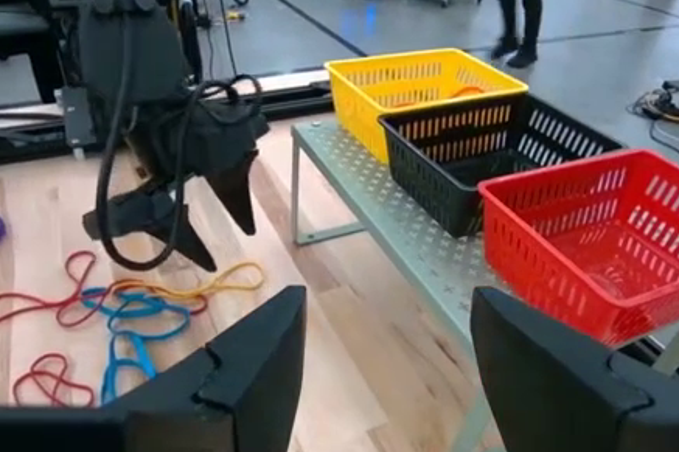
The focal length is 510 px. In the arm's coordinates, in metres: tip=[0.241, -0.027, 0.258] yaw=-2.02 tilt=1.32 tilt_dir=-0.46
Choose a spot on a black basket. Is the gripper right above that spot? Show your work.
Black basket: at (468, 142)
Going straight down, the gripper lands: below the picture
Error right in the picture ≈ 0.100 m
Error up in the picture ≈ 0.317 m
Picture right, in the arm's axes = (cos(yaw), sin(yaw)) = (cos(-2.02), sin(-2.02)) = (-0.434, -0.901)
Picture up, in the arm's axes = (-sin(yaw), cos(yaw)) = (0.901, -0.434)
Move = error right * picture right + error up * picture up = 0.100 * (-0.434, -0.901) + 0.317 * (0.901, -0.434) = (0.242, -0.228) m
Goal = tip + move = (0.241, -0.027) + (0.242, -0.228) = (0.483, -0.255) m
Length of the move = sqrt(0.242^2 + (-0.228)^2) = 0.332 m
Lined up (within 0.02 m)? 0.332 >= 0.02, so no
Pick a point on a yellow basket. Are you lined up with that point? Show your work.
Yellow basket: at (389, 84)
Going straight down, the gripper lands: below the picture
Error right in the picture ≈ 0.038 m
Error up in the picture ≈ 0.410 m
Picture right, in the arm's axes = (cos(yaw), sin(yaw)) = (cos(-2.02), sin(-2.02)) = (-0.434, -0.901)
Picture up, in the arm's axes = (-sin(yaw), cos(yaw)) = (0.901, -0.434)
Move = error right * picture right + error up * picture up = 0.038 * (-0.434, -0.901) + 0.410 * (0.901, -0.434) = (0.353, -0.212) m
Goal = tip + move = (0.241, -0.027) + (0.353, -0.212) = (0.594, -0.239) m
Length of the move = sqrt(0.353^2 + (-0.212)^2) = 0.412 m
Lined up (within 0.02 m)? 0.412 >= 0.02, so no
